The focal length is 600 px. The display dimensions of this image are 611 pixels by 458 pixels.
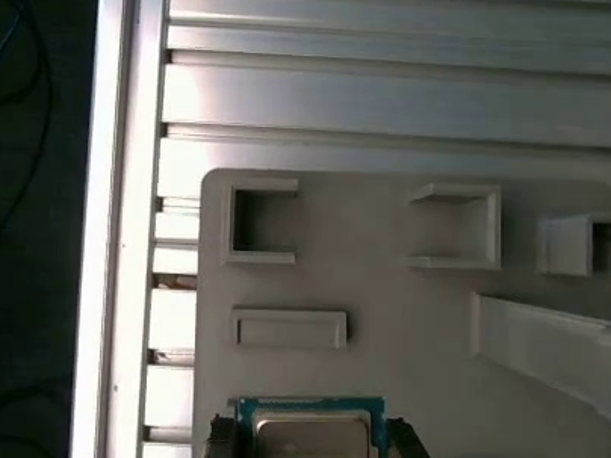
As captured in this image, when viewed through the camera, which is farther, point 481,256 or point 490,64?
point 490,64

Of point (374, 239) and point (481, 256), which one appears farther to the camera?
point (374, 239)

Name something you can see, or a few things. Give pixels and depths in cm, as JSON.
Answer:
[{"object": "shallow rectangular pocket", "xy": [291, 328], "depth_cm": 29.9}, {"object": "grey holder plate", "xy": [419, 300], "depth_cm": 31.4}, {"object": "ribbed metal bench", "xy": [419, 26], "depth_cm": 32.6}, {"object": "tall angled post", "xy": [593, 360], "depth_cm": 19.4}]

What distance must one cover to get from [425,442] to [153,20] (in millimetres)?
263

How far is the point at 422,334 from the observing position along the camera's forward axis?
0.314 meters

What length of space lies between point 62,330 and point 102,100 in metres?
0.935

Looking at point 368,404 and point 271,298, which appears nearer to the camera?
point 368,404

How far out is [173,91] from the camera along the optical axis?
1.029ft

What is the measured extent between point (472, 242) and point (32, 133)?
105.7 cm

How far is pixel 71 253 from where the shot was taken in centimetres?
113.5

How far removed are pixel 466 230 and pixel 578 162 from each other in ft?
0.255

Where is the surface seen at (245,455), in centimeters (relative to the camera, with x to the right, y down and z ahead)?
(-1.5, 5.7, 15.1)

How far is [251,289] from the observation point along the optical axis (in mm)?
307

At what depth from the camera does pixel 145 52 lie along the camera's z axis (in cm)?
31.3

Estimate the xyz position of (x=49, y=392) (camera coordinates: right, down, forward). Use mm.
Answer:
(-494, 315, 1126)

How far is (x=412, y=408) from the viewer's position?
31.3 cm

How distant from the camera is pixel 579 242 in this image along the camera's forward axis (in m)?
0.286

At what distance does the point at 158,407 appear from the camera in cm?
31.0
